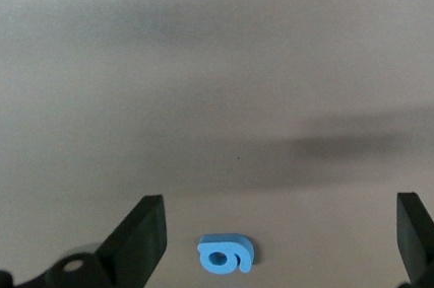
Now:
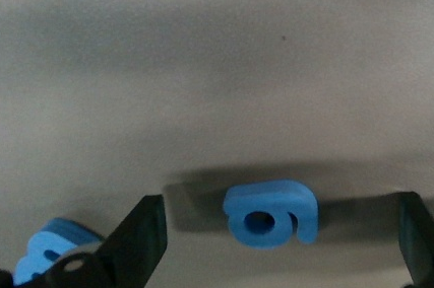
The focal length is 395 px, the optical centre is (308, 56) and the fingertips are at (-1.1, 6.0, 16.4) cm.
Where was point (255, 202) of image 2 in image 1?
[216, 247]
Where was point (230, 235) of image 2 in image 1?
[200, 263]
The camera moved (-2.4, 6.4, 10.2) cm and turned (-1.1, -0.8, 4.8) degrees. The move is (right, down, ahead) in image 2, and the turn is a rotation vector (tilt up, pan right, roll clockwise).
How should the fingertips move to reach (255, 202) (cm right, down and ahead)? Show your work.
Same point in image 1: (216, 247)
Lens distortion: small
Corrected for the turn = (216, 247) rotated by (1.1, 0.8, -4.8) degrees = (238, 244)
Shift in y = 244 - 202 = 42 px
Pixels from centre = 244 - 56 = 188 px
Depth = (focal length × move down - pixels from centre × move ahead) / shift = (395 × 6.4 - 188 × 10.2) / 42 = (2528 - 1917.6) / 42 = 610.4 / 42 = 14.5 cm
Right of the camera = (x - centre x) × depth / focal length = (255 - 308) × 14.5 / 395 = -1.9 cm
Down from the camera = (y - centre y) × depth / focal length = (202 - 56) × 14.5 / 395 = 5.4 cm
From the fingertips = (right, down, depth) - fingertips = (-1.9, 5.4, 14.5) - (-1.1, 6.0, 16.4) = (-0.8, -0.6, -1.9) cm
Is that point where the fingertips would close? yes
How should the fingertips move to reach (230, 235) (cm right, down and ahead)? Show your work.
Same point in image 1: (200, 263)
Lens distortion: small, but there's too little parallax to triangulate reliably
Depth ≈ 15.2 cm
Right of the camera = (x - centre x) × depth / focal length = (230 - 308) × 15.2 / 395 = -3.0 cm
Down from the camera = (y - centre y) × depth / focal length = (235 - 56) × 15.2 / 395 = 6.9 cm
From the fingertips = (right, down, depth) - fingertips = (-3.0, 6.9, 15.2) - (-1.1, 6.0, 16.4) = (-1.9, 0.9, -1.2) cm
Is that point where the fingertips would close? yes
